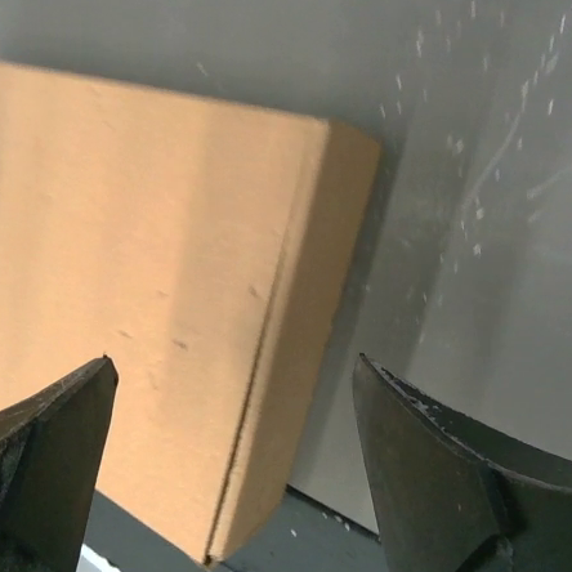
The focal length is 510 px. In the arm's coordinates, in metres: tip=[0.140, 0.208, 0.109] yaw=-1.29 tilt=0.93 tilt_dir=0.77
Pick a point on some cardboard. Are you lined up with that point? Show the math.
Cardboard: at (164, 231)
Spot straight below the gripper: (350, 327)
Gap right in the picture ≈ -0.055 m
Gap up in the picture ≈ 0.042 m
Picture right, in the arm's axes = (cos(yaw), sin(yaw)) = (cos(-1.29), sin(-1.29)) = (0.277, -0.961)
Picture up, in the arm's axes = (-sin(yaw), cos(yaw)) = (0.961, 0.277)
Move = gap right × picture right + gap up × picture up = -0.055 × (0.277, -0.961) + 0.042 × (0.961, 0.277) = (0.025, 0.064) m
New position = tip + move = (0.140, 0.208) + (0.025, 0.064) = (0.165, 0.272) m
Length of the move = √(0.025² + 0.064²) = 0.069 m
Lined up (within 0.02 m)? 0.069 ≥ 0.02, so no
